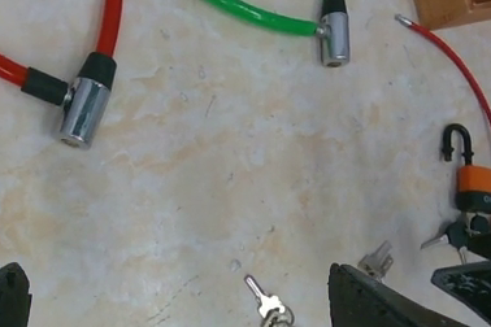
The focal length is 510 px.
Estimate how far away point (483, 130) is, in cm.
51.8
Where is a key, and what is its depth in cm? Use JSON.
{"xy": [269, 302], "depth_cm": 38.8}
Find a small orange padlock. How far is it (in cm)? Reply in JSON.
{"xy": [477, 183], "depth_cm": 47.9}
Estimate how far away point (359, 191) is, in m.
0.438
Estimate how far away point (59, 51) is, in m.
0.332
